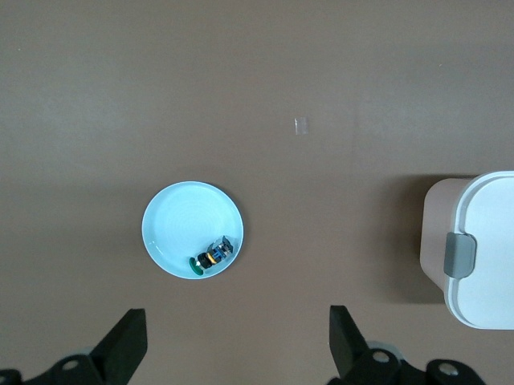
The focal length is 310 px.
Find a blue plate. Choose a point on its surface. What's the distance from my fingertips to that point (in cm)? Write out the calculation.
Where the fingertips would meet: pixel (239, 313), depth: about 16.4 cm
Blue plate: pixel (189, 214), depth: about 57.8 cm
Forward = object depth - fingertip depth = 57.8 - 16.4 = 41.4 cm
Right of the fingertips: about -11.9 cm
Down from the fingertips: about -2.8 cm
Distance = sqrt(forward^2 + right^2 + down^2) = sqrt(41.4^2 + (-11.9)^2 + (-2.8)^2) = 43.2 cm
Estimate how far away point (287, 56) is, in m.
0.538
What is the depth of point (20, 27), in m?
0.529
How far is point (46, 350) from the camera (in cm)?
62.2
